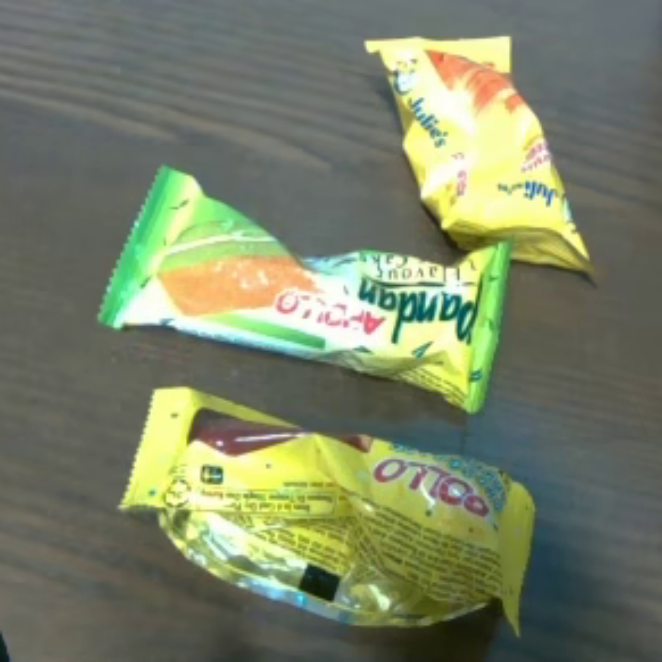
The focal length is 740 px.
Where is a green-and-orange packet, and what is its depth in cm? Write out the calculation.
Location: (387, 315)
Edge pixels: (128, 241), (498, 328)
Size in pixels = √((498 − 128)² + (328 − 241)²) = 380 px
Actual size ≈ 11.9 cm
Distance from the camera = focal length × actual size / size in pixels = 740 × 11.9 / 380 = 23.2 cm
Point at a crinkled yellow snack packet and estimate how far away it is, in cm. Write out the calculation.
Location: (371, 531)
Edge pixels: (133, 472), (524, 569)
Size in pixels = √((524 − 133)² + (569 − 472)²) = 403 px
Actual size ≈ 10.3 cm
Distance from the camera = focal length × actual size / size in pixels = 740 × 10.3 / 403 = 18.9 cm
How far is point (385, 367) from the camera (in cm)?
22.8
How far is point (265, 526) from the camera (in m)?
0.193
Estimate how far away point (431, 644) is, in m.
0.195
